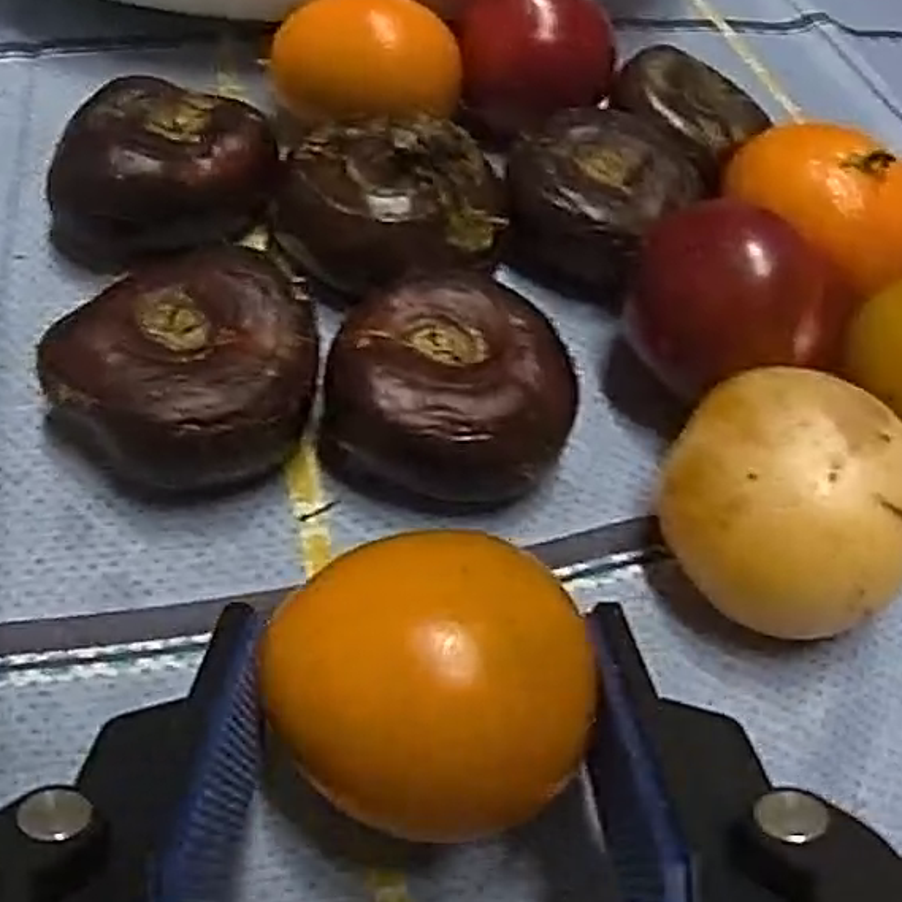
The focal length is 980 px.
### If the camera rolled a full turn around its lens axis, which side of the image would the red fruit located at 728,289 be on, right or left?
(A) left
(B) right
B

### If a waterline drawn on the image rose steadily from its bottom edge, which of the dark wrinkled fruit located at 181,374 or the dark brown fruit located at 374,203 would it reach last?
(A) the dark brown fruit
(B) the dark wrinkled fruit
A

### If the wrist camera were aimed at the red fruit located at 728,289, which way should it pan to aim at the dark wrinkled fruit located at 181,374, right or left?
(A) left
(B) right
A

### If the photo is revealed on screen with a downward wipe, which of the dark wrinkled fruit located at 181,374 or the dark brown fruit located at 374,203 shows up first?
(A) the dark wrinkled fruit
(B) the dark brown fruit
B

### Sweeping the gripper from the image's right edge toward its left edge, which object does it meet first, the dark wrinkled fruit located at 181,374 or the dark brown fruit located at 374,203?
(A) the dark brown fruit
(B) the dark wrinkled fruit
A

